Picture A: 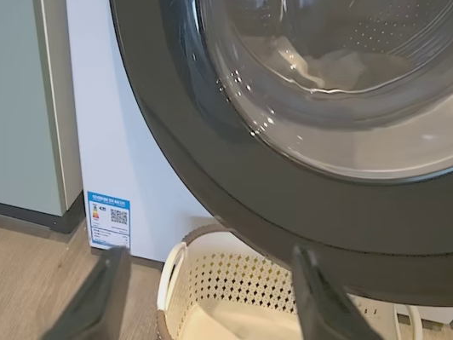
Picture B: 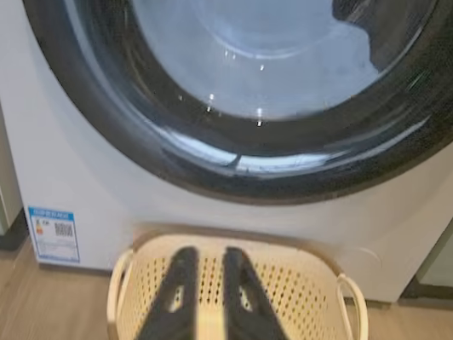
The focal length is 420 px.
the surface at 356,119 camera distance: 18.5 inches
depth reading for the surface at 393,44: 17.1 inches
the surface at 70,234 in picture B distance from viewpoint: 24.5 inches
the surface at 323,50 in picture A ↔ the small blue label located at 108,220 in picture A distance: 16.0 inches
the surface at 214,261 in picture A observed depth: 24.2 inches
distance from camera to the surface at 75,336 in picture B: 23.5 inches
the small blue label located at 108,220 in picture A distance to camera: 25.7 inches
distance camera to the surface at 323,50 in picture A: 18.2 inches
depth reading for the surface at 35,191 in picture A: 25.1 inches
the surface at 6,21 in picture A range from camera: 19.1 inches
